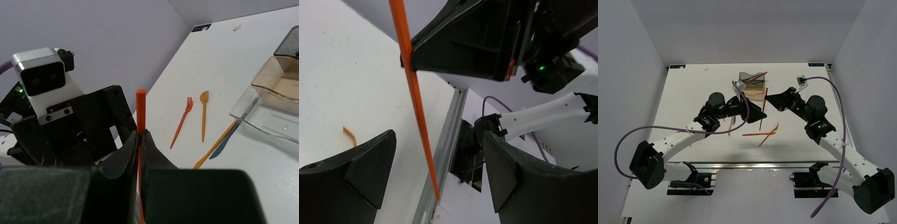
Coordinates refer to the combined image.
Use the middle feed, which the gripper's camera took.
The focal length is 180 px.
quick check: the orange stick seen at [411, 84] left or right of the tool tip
Left.

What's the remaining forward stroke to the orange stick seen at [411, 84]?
1.1 cm.

